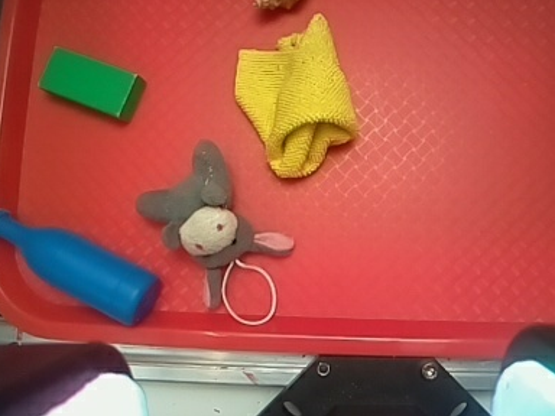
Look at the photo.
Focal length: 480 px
### Depth estimate for the green block at 91,85, please. (Unit: centimetres) Number only.
29.5

### Depth to the spot at 253,28, please. (Unit: centimetres) Number only.
30.3

### the depth at the spot at 532,305, in centimetres? Number only.
27.3

### Tell me the distance from the viewpoint to the spot at 139,292. (Unit: centimetres) Number only.
26.7

